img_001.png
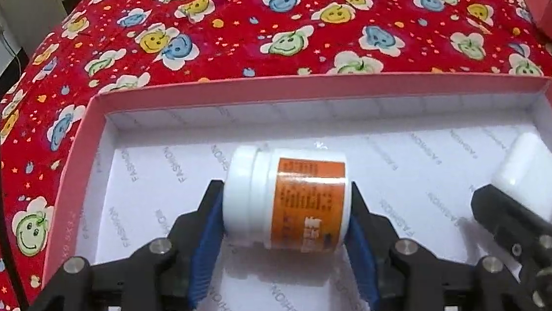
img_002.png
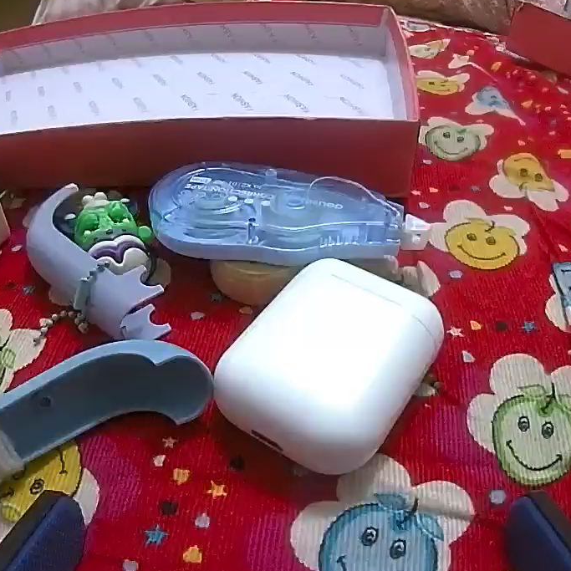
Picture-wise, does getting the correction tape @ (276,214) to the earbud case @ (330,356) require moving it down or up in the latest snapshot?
down
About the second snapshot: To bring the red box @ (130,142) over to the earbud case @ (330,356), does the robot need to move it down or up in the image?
down
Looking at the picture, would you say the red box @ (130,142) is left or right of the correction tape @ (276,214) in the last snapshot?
left
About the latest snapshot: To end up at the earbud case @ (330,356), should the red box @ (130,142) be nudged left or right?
right
